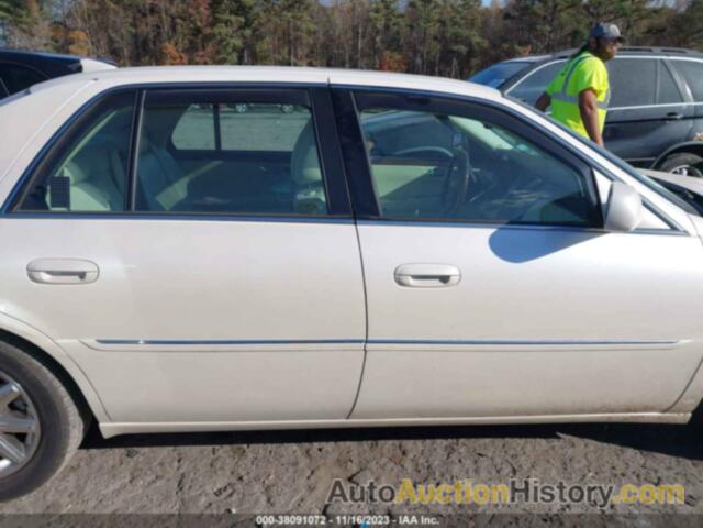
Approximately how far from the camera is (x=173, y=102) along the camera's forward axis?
2340mm

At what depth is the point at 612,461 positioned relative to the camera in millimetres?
2654

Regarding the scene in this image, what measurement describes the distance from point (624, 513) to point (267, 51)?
4379cm

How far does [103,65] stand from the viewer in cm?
413

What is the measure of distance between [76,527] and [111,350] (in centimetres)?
72

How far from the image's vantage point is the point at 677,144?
612 centimetres

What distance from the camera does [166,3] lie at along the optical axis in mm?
40125

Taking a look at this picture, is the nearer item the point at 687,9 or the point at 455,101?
the point at 455,101

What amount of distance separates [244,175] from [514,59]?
19.3ft

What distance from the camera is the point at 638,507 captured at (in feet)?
7.85

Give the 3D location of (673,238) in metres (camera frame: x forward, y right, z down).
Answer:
(2.31, 1.32, -0.11)

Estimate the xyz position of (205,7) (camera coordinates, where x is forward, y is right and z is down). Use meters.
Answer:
(38.91, -10.02, -17.65)

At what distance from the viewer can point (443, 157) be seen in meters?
2.88

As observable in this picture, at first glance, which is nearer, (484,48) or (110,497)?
(110,497)

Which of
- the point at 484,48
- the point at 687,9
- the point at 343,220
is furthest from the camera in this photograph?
the point at 484,48

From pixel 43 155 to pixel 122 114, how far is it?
34 centimetres

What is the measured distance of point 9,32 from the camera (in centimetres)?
3612

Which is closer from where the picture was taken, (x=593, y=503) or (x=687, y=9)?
(x=593, y=503)

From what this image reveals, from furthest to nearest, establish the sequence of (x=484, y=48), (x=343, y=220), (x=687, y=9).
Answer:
1. (x=484, y=48)
2. (x=687, y=9)
3. (x=343, y=220)

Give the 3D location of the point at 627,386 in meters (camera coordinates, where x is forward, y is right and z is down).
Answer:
(2.42, 1.18, 0.52)

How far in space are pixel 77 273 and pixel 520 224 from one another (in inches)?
67.9

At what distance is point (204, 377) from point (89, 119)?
1.13 m

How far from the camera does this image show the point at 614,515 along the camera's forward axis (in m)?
2.35
